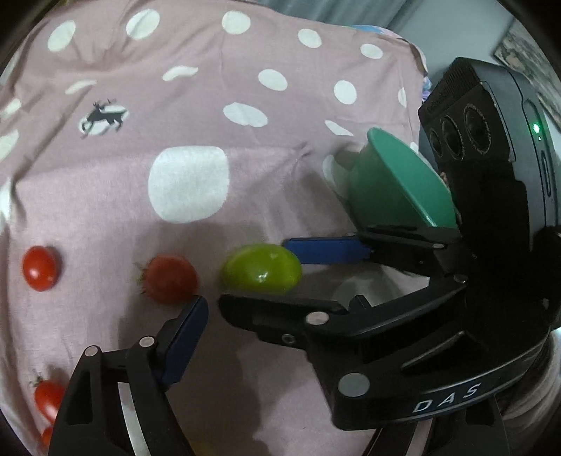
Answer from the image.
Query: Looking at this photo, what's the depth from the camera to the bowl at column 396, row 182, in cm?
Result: 15.9 cm
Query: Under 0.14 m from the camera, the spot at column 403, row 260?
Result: Yes
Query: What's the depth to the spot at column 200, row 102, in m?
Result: 0.243 m
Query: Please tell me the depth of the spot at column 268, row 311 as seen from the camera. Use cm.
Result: 8.0 cm
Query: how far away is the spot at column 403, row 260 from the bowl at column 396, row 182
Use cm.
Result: 8.1 cm
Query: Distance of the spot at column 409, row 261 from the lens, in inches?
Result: 4.3 in
